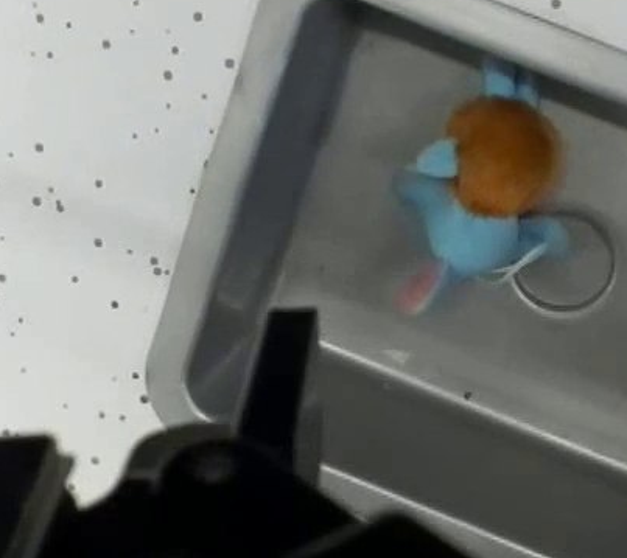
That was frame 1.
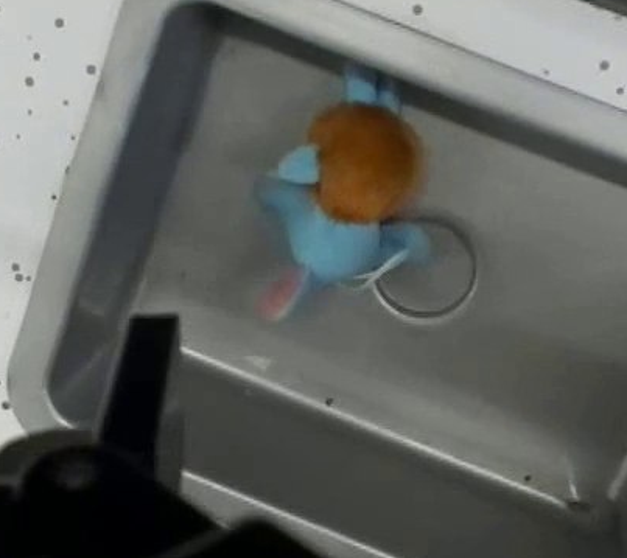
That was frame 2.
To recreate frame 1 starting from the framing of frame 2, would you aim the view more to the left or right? left
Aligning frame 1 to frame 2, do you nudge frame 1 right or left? left
